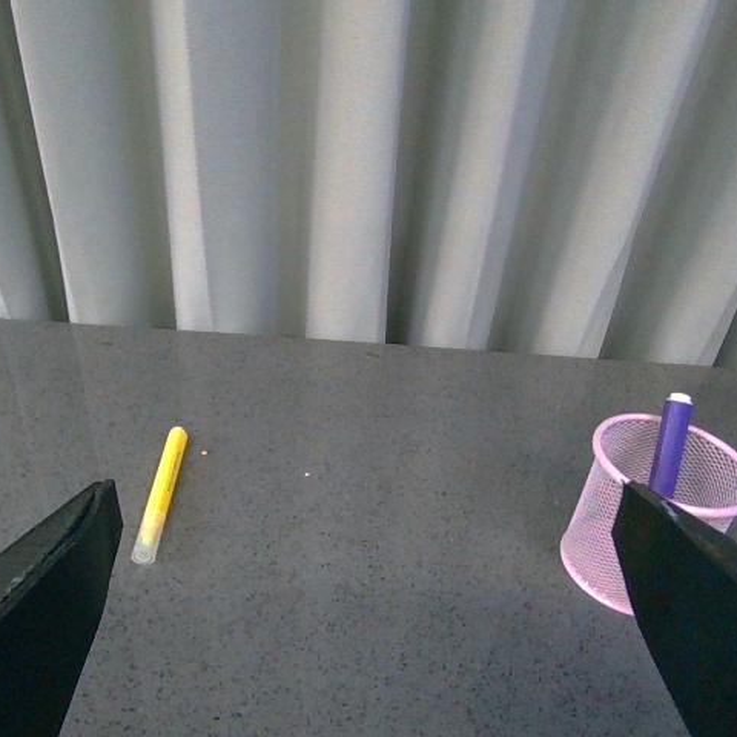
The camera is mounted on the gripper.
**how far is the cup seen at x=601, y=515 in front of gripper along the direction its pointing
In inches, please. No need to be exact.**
8 in

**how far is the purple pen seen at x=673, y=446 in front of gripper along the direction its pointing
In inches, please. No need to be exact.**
9 in

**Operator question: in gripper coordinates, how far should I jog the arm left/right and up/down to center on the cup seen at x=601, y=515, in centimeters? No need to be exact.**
Right by 17 cm, then down by 19 cm

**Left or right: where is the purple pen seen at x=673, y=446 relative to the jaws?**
Right

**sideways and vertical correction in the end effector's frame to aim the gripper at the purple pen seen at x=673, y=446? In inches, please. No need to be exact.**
Right by 9 in, then down by 6 in

